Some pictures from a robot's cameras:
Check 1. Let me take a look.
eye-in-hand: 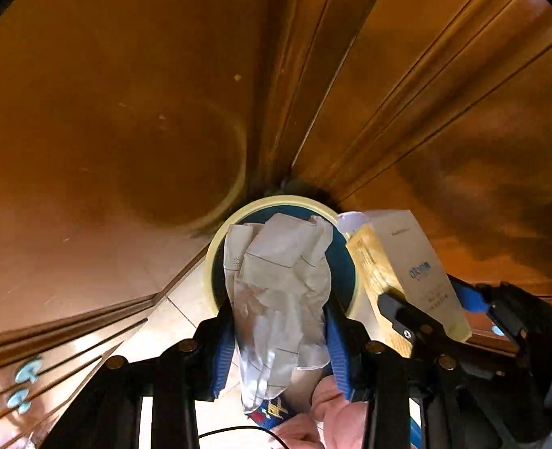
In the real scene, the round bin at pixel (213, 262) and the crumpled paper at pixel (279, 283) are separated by 0.237 meters, point to point.
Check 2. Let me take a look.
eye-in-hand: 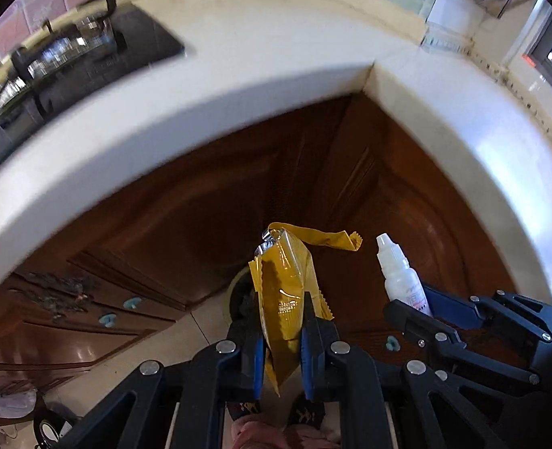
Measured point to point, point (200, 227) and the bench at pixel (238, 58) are 0.223 meters apart.
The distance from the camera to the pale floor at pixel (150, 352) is 0.684 meters.
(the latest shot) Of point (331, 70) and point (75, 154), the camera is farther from point (331, 70).
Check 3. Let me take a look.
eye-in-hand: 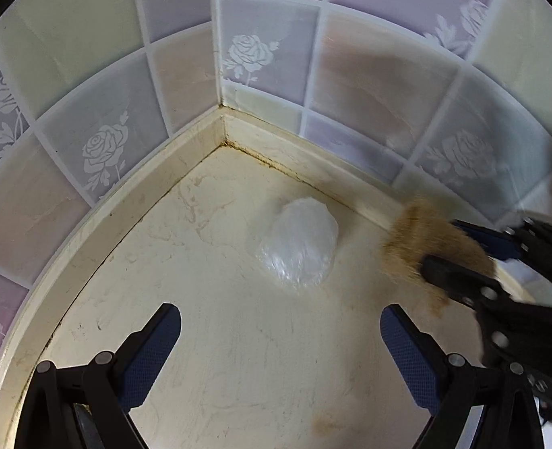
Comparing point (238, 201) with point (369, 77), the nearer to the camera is point (369, 77).
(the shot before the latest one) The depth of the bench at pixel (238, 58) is 0.163 meters.
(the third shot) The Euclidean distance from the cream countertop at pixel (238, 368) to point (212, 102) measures 0.254 meters.
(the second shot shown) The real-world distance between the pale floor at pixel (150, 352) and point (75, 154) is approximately 0.804 meters.
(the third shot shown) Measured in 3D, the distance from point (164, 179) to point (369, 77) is 0.202 meters.
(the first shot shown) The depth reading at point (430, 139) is 0.168 meters.
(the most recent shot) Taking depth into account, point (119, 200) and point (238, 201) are 0.113 meters apart.
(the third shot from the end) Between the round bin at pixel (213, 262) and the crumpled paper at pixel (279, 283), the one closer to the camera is the crumpled paper.
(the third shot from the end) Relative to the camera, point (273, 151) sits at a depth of 0.275 meters.
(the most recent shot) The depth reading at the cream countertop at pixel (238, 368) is 0.166 meters.
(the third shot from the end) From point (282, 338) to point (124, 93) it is 0.111 meters.
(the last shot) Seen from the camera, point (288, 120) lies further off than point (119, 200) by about 0.034 meters.
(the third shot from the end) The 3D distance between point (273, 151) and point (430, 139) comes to 0.169 meters.
